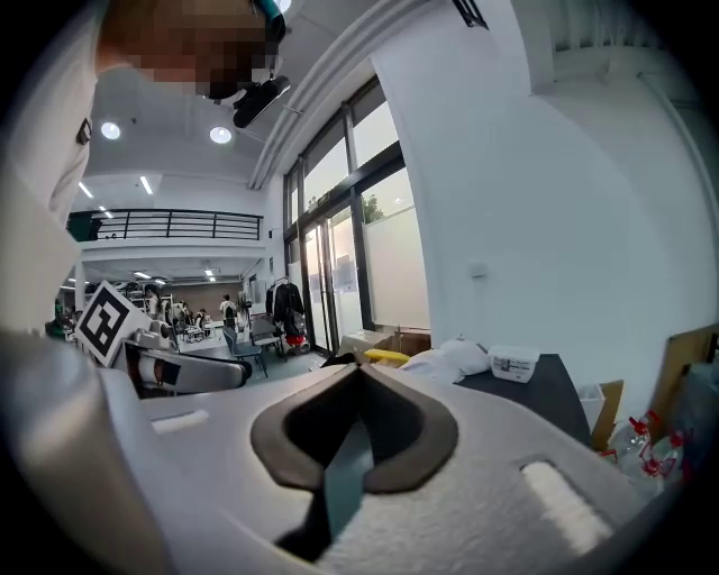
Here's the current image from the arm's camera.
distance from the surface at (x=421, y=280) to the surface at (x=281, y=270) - 9.9 ft.
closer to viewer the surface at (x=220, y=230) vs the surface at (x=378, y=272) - The surface at (x=378, y=272).
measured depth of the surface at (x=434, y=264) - 3.6 ft.
